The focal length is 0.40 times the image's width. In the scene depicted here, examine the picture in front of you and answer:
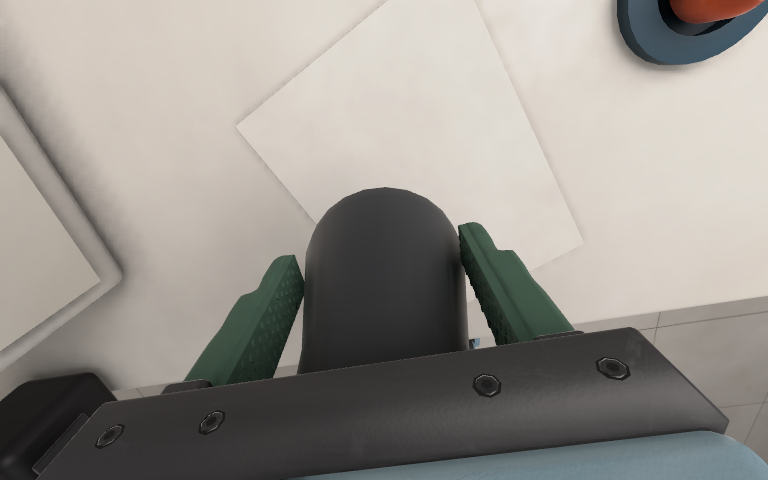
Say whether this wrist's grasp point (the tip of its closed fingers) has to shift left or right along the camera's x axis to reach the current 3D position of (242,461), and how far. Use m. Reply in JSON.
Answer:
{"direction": "left", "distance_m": 0.020}

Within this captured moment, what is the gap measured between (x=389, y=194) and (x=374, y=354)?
0.087 metres

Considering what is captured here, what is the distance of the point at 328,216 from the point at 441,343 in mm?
87

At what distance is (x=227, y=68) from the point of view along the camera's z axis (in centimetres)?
27.0

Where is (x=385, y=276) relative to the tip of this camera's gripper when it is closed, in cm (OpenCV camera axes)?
(0.3, 0.4, -4.4)

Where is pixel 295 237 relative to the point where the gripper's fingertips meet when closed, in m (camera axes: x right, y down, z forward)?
(-0.090, -0.011, 0.187)

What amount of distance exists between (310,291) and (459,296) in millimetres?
57

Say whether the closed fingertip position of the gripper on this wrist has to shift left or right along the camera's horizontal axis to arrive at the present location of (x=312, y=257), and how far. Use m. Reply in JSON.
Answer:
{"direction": "left", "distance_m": 0.029}

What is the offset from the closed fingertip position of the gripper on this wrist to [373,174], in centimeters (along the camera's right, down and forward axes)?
(-0.7, -7.1, 15.4)

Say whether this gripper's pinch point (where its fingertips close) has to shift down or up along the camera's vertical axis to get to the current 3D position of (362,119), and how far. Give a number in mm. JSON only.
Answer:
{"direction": "up", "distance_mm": 115}

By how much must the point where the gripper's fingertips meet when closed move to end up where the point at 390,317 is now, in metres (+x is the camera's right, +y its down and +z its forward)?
(0.004, 0.014, -0.058)

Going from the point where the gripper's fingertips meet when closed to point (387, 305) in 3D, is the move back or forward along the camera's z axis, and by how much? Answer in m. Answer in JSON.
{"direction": "back", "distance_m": 0.054}

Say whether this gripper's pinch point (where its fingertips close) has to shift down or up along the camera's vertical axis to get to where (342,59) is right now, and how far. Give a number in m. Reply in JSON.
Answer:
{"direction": "up", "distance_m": 0.156}

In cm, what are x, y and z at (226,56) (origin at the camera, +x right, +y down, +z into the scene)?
(-13.0, -15.2, 26.6)

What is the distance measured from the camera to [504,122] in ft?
0.937

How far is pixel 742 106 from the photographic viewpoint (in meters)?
0.282

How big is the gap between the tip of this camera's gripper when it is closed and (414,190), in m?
0.173

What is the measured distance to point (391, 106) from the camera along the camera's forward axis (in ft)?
0.919

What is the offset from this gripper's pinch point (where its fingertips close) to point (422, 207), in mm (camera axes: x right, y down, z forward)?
(21, -24, -2)

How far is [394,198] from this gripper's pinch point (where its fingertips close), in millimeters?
29
